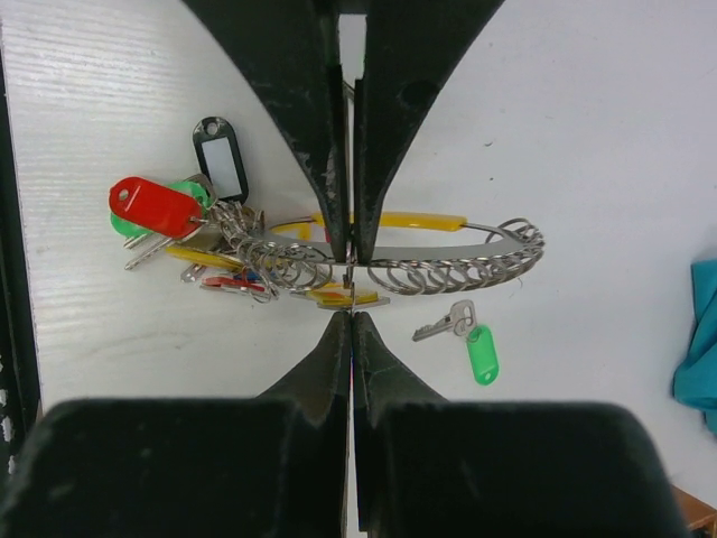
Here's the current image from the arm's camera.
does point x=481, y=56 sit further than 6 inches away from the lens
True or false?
true
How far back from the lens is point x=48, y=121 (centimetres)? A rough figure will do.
20 centimetres
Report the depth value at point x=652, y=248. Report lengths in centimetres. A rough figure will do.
39 centimetres
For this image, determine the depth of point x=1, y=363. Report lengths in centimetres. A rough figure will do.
21 centimetres
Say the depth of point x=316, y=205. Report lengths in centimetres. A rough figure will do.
26 centimetres
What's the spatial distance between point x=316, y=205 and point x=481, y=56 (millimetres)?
151 millimetres
